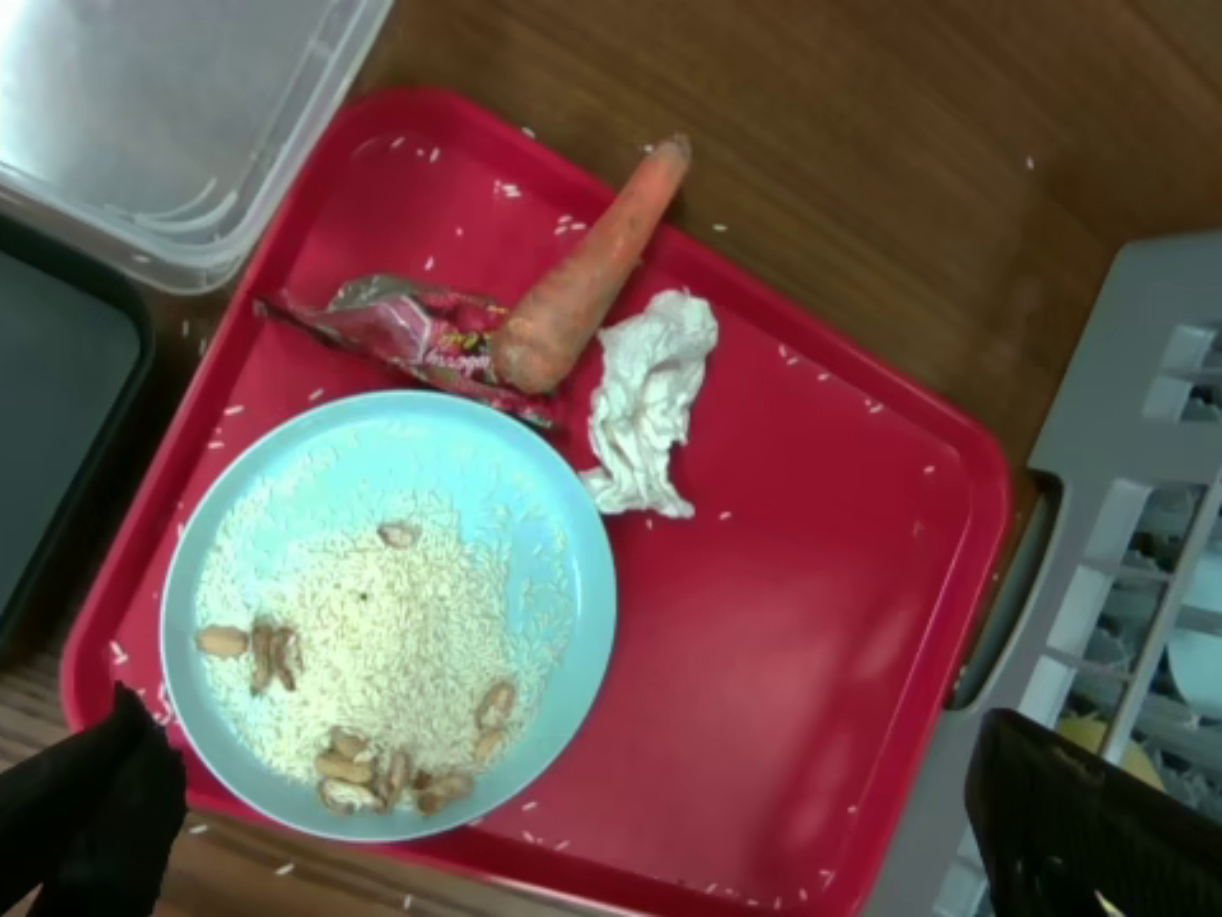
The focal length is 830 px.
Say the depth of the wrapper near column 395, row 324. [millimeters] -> 341 millimeters or so.
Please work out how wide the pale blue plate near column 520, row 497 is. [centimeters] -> Around 18.3 centimeters across.
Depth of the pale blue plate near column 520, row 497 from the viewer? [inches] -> The depth is 14.2 inches.
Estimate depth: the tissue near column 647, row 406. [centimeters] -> Approximately 36.1 centimeters.
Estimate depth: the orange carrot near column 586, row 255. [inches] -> About 13.5 inches.
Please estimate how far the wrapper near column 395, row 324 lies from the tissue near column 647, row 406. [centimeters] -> Somewhere around 11.2 centimeters.
